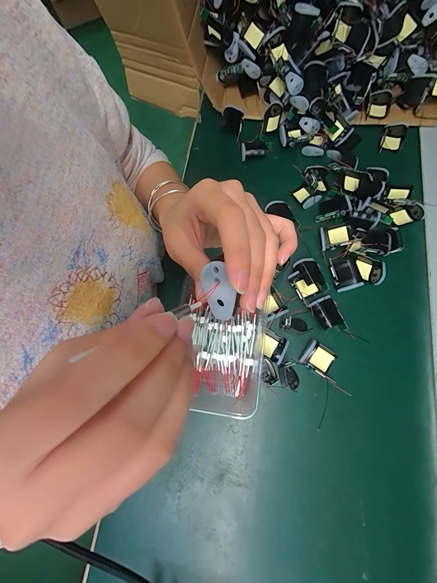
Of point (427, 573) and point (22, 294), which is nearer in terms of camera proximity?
point (22, 294)

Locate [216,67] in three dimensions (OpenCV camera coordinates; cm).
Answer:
(-0.3, -38.5, 42.9)

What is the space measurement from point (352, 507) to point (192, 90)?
63.7cm

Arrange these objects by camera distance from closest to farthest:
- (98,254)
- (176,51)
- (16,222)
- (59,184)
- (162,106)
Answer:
(16,222) → (59,184) → (98,254) → (176,51) → (162,106)

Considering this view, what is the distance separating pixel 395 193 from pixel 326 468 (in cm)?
40.9

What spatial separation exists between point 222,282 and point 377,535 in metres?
0.367

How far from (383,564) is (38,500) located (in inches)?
15.49

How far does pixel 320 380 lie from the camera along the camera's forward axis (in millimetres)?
333

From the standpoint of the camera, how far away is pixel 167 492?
304mm

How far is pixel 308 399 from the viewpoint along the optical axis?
0.332 m

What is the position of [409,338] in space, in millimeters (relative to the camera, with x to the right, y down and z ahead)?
(261, 64, 342)

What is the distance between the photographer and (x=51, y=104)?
0.182m

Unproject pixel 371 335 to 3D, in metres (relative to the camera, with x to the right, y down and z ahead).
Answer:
(0.209, 0.060, 0.342)

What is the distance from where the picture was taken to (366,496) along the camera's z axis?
0.979 ft

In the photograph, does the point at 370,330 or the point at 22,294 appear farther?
the point at 370,330

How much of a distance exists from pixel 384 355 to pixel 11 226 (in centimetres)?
41.6

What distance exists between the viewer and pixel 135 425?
8.2cm

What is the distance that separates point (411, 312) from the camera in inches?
13.82

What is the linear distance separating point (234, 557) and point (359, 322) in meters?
0.322

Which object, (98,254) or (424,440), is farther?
(424,440)

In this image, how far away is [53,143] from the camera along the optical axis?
0.181 m

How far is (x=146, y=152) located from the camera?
307 millimetres

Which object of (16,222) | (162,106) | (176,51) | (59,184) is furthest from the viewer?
(162,106)
